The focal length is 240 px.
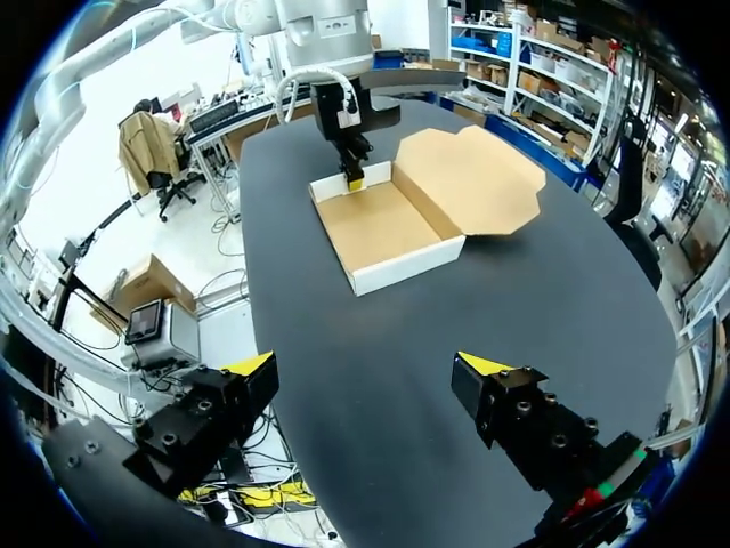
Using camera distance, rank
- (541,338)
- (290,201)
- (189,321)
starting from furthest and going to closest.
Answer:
(189,321) → (290,201) → (541,338)

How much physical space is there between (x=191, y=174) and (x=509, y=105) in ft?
11.963

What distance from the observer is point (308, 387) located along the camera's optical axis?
0.215 meters

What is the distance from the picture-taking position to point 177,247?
146.1cm

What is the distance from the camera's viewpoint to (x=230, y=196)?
167.2cm

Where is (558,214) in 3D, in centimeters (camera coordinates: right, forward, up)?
(36.9, 34.6, 11.7)

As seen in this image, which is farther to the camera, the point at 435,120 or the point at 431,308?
the point at 435,120

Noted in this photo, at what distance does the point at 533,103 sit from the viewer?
1892mm

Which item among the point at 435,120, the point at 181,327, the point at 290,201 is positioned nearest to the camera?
the point at 290,201

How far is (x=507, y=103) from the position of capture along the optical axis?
6.327ft

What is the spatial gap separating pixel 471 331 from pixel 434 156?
0.278 metres

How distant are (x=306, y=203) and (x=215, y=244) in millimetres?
1412

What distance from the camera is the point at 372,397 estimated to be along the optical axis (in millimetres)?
207

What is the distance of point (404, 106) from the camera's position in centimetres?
70.3

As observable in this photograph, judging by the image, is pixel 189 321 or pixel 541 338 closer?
pixel 541 338

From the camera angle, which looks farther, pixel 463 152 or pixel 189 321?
pixel 189 321

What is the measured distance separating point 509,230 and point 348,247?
0.208 metres

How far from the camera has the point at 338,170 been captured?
1.425 ft

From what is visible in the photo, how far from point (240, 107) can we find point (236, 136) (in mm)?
210

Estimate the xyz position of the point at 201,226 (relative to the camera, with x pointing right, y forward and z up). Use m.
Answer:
(-1.328, 1.563, 0.382)

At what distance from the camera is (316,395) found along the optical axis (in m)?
0.210

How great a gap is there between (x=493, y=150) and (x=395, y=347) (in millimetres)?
346

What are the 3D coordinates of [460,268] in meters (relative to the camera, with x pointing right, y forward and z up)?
(0.116, 0.286, 0.007)
